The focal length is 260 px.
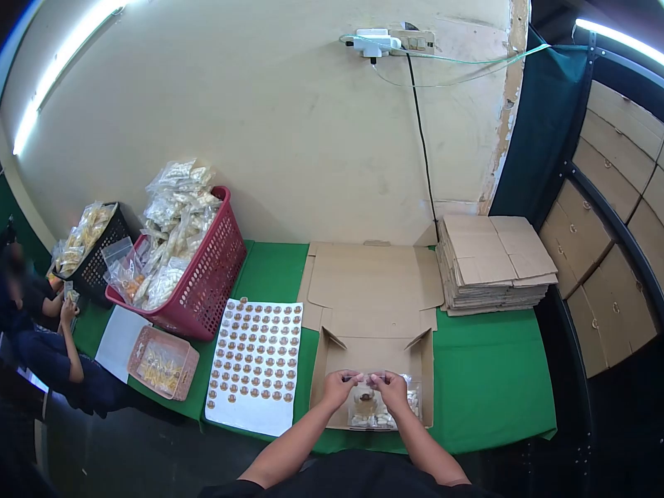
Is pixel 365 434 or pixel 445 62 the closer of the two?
pixel 445 62

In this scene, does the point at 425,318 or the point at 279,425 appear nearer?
the point at 279,425

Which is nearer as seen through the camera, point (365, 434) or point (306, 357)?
point (365, 434)

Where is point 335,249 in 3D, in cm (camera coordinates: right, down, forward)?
(1.4, 0.2, 103.9)

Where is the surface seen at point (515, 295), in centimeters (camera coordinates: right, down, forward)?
(62.7, 16.7, 69.9)

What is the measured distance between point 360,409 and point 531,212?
88.8 cm

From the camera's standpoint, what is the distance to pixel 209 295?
783 mm

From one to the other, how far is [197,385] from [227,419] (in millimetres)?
167

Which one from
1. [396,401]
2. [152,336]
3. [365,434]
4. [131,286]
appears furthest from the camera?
[152,336]

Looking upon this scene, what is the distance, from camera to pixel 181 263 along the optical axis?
70.5cm

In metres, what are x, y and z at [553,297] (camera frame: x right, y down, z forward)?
(0.778, 0.182, 0.634)

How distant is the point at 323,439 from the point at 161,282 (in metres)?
0.67

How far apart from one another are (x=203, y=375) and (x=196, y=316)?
0.23 m

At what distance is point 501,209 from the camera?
792mm

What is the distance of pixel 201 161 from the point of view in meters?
0.84

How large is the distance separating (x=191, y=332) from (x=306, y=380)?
0.40 meters

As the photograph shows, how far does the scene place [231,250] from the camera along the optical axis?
0.92 meters

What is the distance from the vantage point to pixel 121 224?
1.06m

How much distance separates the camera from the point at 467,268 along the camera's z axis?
27.25 inches

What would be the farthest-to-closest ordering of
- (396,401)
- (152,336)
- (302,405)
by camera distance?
(152,336), (302,405), (396,401)

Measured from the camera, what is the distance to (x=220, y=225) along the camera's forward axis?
0.83 m

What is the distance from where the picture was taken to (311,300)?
2.920 ft

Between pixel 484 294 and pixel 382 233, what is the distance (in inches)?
18.20
